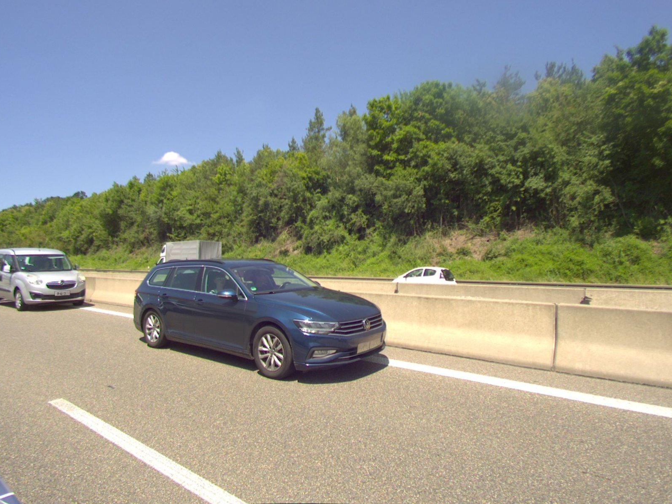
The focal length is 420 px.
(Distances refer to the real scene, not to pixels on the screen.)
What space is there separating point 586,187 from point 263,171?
36034mm

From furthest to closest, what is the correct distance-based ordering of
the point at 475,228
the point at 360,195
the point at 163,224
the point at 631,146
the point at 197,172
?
the point at 197,172 > the point at 163,224 > the point at 360,195 > the point at 475,228 > the point at 631,146

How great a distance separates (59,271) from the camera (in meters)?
12.2

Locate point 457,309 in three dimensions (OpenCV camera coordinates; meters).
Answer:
(1.79, 0.83, 6.39)

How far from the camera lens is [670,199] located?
29733 mm

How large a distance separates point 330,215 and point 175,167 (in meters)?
38.0

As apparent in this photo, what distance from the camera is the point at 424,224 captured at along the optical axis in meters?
41.3

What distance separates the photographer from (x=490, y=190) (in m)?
35.0

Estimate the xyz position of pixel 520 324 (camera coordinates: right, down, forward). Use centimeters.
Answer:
(248, 95, 590)

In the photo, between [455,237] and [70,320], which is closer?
[70,320]

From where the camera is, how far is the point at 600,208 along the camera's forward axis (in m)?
31.6

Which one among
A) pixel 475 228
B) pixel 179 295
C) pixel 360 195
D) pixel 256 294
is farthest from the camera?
pixel 360 195

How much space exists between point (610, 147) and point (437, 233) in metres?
13.7

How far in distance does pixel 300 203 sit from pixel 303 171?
3.52 metres

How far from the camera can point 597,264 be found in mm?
27969

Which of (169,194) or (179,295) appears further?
(169,194)

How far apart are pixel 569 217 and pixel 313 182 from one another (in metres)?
24.9

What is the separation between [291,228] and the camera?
52.6 meters

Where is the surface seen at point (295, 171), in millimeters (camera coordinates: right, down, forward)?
(-4804, -9193, 49138)

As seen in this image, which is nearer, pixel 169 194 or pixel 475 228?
pixel 475 228

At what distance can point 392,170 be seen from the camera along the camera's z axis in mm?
43507

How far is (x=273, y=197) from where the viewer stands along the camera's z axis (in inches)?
2075

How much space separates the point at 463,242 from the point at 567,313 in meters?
31.8
